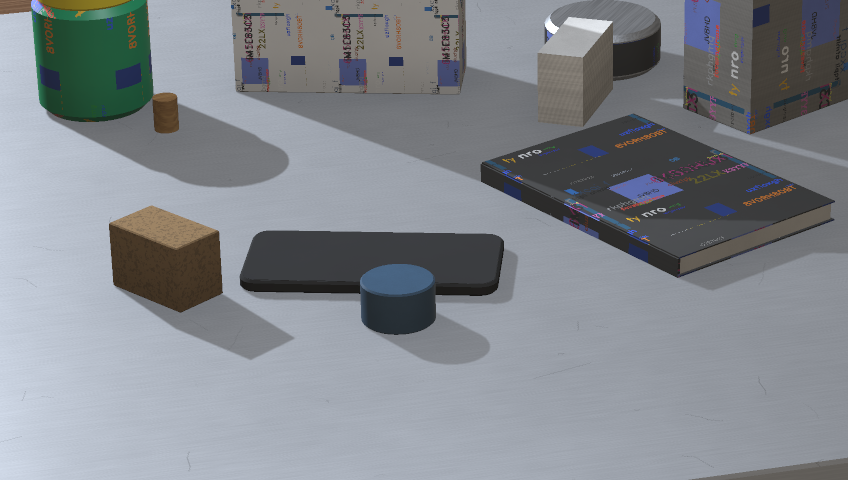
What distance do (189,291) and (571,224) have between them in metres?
0.262

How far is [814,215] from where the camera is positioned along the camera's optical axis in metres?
1.820

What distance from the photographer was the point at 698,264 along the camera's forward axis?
176.8 centimetres

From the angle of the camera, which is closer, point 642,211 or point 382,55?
point 642,211

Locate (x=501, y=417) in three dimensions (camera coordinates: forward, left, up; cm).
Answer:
(159.7, -4.3, -10.0)

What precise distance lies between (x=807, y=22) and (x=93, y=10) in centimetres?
49.5

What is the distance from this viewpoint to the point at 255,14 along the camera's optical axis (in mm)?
2034

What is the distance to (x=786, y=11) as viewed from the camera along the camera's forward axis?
1947 millimetres

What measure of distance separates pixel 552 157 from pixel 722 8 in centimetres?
16.5

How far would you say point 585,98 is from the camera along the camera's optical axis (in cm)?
198.1

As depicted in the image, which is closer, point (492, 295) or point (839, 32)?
point (492, 295)

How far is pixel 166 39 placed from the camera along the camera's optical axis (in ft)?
7.097

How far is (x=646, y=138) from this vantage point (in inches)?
75.83

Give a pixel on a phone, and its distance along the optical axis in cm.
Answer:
(365, 252), 178.3 cm

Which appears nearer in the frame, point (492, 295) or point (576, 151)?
point (492, 295)

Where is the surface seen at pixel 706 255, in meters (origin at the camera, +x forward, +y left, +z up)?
(1.769, -0.176, -0.010)

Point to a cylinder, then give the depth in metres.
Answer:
[165, 113], 1.985 metres

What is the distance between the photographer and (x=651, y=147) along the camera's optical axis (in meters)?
1.912

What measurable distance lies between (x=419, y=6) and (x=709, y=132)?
0.226m
